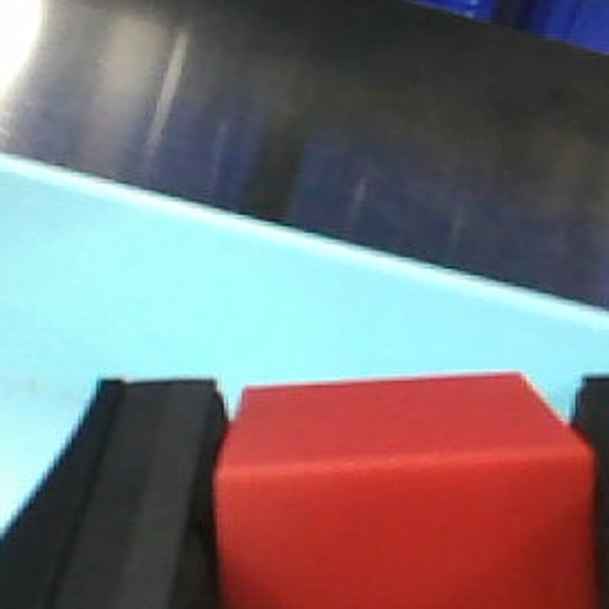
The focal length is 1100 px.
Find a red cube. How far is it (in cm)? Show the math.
Position in the image: (406, 522)
Edges: (219, 555), (591, 548)
Apparent size = sqrt((591 - 219)**2 + (555 - 548)**2) = 372 px
True size ~ 3.3 cm
Distance = focal length * true size / apparent size = 1100 * 3.3 / 372 = 9.8 cm
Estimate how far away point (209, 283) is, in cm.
31.5
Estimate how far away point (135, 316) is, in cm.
33.2
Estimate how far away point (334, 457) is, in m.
0.097
